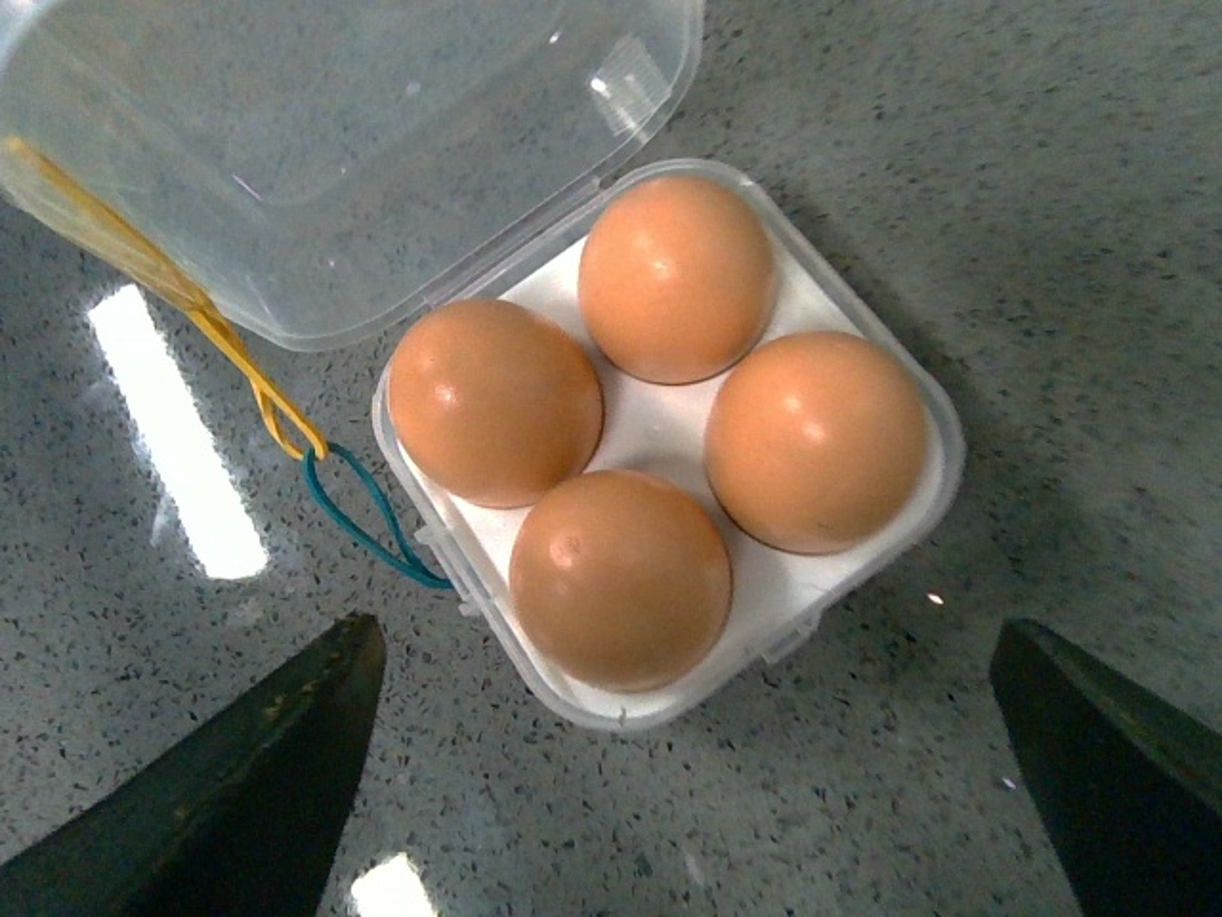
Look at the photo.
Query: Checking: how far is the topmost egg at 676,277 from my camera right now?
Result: approx. 14 centimetres
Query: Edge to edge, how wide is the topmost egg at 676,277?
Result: approx. 4 centimetres
